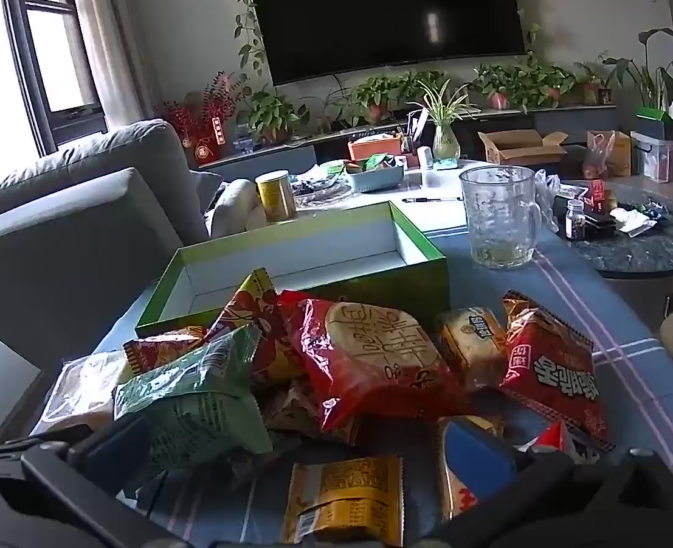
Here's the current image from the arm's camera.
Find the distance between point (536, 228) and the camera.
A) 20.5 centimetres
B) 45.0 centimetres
B
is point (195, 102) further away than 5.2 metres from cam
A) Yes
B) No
B
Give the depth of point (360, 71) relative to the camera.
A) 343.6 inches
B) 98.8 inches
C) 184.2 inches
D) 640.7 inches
B
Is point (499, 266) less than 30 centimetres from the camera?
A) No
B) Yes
A
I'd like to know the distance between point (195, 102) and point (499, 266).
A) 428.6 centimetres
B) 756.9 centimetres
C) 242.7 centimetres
C
